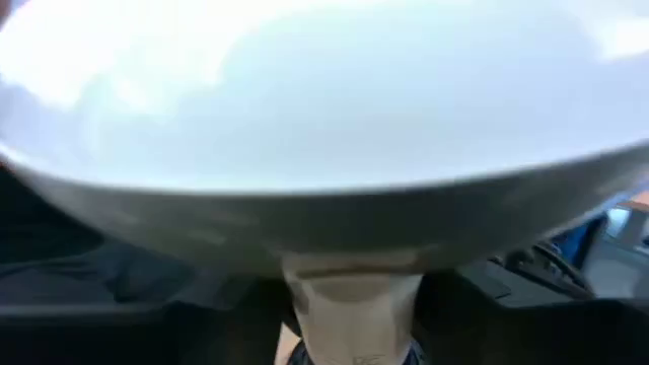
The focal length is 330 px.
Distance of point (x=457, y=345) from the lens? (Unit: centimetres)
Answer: 7.0 centimeters.
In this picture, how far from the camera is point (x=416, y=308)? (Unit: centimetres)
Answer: 8.9 centimeters.
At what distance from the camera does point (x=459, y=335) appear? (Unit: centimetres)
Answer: 6.8 centimeters.
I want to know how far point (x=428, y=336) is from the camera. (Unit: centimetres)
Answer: 8.4 centimeters.
